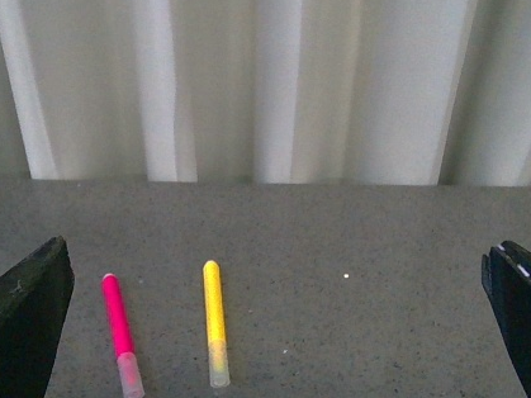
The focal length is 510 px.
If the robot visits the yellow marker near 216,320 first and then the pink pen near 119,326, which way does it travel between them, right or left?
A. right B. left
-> B
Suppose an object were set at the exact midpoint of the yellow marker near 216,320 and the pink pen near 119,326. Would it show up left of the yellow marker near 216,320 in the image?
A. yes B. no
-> A
